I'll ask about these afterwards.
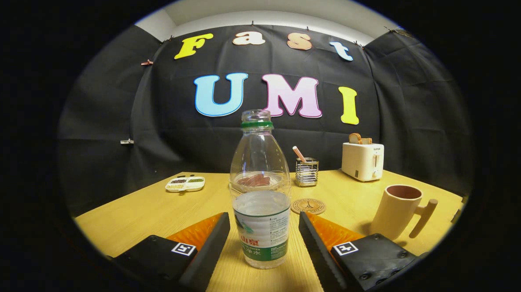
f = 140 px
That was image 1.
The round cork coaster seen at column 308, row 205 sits 32.2 cm from the camera.
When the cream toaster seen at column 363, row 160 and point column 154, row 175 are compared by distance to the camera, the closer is the cream toaster seen at column 363, row 160.
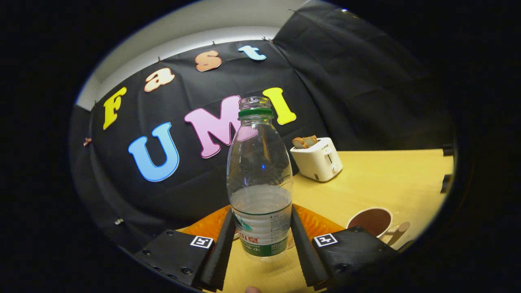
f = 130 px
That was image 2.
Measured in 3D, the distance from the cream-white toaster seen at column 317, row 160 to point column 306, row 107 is 63.3 cm.
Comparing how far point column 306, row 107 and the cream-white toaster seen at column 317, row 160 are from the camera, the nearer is the cream-white toaster seen at column 317, row 160.
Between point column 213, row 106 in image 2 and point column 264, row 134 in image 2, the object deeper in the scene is point column 213, row 106 in image 2.
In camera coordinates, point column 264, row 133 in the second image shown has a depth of 10.8 cm.
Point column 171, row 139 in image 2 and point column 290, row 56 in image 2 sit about 122.0 cm from each other.
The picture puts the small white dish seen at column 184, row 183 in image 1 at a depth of 47.6 cm.
